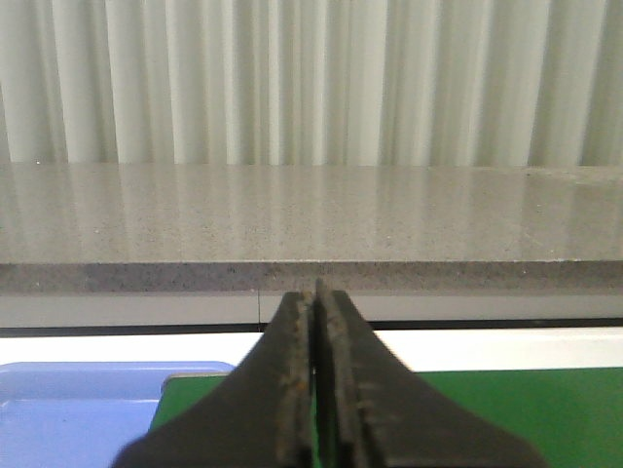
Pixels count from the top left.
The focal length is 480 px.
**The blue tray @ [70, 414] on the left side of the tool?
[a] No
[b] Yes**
[b]

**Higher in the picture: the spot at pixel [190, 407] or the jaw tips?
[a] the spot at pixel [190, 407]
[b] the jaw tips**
[b]

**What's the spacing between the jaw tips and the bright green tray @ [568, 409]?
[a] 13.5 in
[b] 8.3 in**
[a]

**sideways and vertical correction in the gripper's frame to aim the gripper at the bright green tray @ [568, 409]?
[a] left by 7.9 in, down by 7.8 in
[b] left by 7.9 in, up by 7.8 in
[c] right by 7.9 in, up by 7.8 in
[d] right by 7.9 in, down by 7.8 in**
[d]

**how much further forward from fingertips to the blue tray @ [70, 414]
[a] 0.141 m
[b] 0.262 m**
[b]

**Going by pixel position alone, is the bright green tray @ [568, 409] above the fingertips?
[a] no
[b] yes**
[a]

